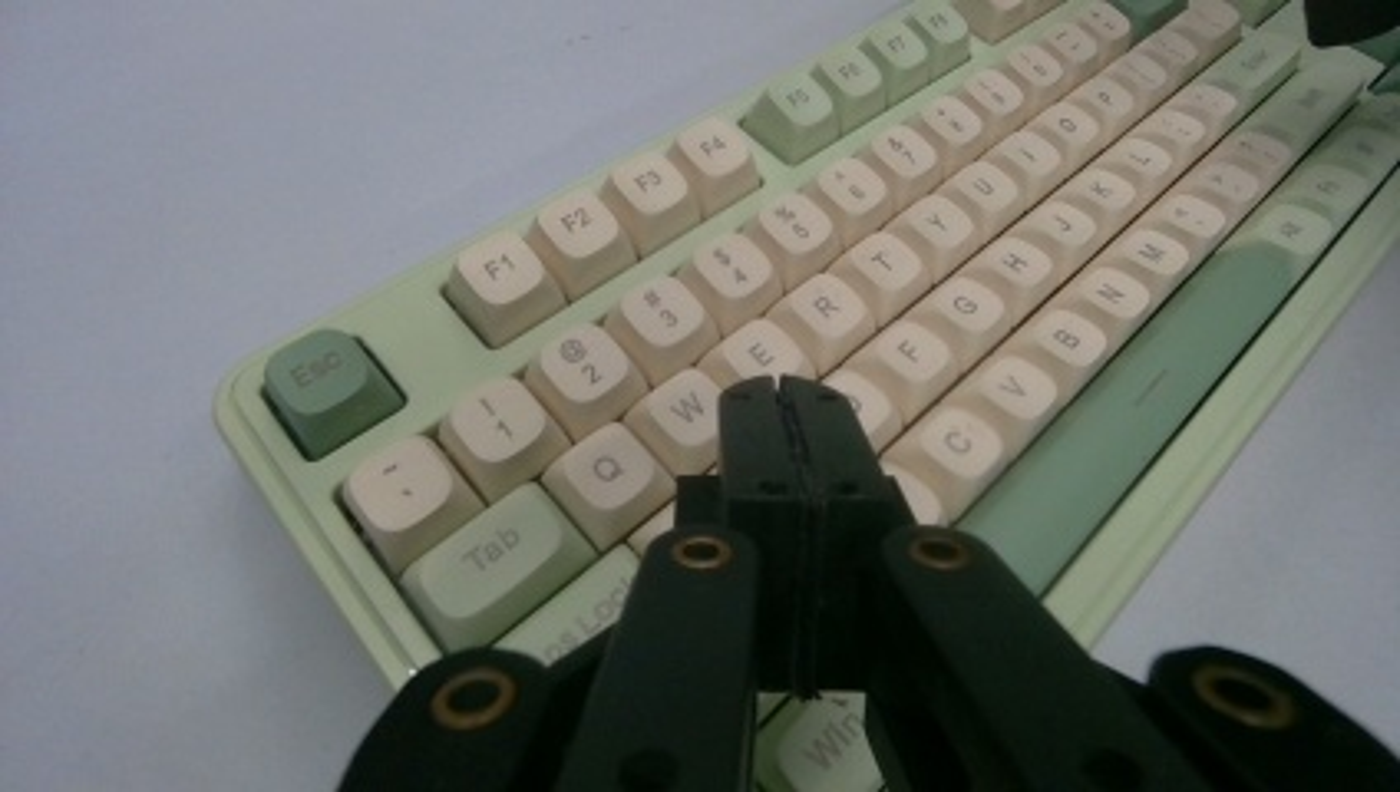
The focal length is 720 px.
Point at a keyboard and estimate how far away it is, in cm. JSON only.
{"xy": [1028, 222], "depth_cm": 16.8}
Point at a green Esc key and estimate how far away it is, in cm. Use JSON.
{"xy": [331, 394], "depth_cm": 12.4}
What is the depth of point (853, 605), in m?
0.073
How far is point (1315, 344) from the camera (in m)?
0.163
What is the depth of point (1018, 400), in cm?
13.9
